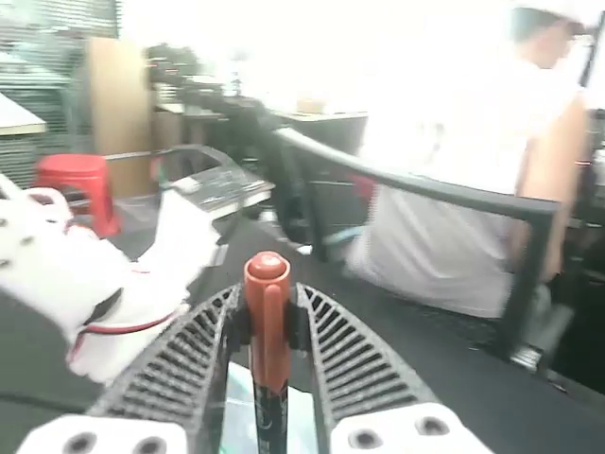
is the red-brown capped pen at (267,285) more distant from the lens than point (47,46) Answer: no
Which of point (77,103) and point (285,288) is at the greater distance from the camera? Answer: point (77,103)
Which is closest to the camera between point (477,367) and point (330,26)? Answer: point (477,367)
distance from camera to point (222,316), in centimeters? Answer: 11.0 cm
